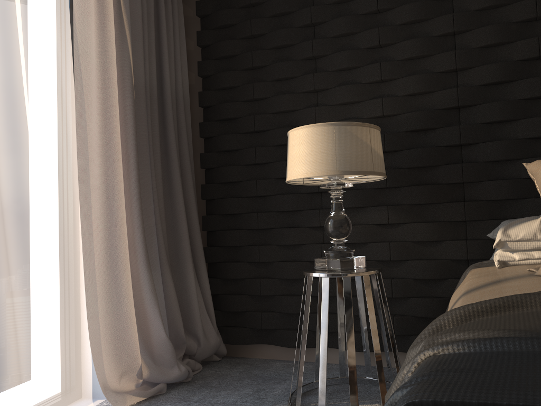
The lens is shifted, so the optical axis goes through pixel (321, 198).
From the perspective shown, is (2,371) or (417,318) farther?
(417,318)

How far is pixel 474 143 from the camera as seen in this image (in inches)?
95.1

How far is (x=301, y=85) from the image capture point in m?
2.75

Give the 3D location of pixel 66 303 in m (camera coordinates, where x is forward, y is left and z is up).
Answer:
(2.00, 1.10, -0.45)

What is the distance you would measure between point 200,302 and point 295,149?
4.06 ft

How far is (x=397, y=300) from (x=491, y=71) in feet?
4.25

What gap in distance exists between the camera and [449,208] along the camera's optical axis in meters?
2.43

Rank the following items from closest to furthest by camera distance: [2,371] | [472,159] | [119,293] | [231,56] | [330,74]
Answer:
[2,371] < [119,293] < [472,159] < [330,74] < [231,56]

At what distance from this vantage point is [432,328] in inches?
39.4

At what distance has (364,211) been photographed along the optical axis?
261cm

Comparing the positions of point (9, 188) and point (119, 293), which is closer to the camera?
point (9, 188)

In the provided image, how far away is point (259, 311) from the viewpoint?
111 inches

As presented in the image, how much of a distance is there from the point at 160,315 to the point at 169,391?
1.32 feet

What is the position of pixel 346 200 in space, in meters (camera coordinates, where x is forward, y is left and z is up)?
(2.62, -0.14, -0.01)

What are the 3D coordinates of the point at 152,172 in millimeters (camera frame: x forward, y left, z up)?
(2525, 919, 140)

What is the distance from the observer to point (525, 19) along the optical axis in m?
2.34

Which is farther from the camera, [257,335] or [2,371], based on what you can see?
[257,335]

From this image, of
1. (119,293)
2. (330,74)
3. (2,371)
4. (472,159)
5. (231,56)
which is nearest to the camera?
(2,371)

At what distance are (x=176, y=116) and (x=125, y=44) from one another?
59 centimetres

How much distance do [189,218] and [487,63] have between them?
192 cm

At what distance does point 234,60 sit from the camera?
2.94 m

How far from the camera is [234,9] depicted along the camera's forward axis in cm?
293

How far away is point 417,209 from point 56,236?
1.73m
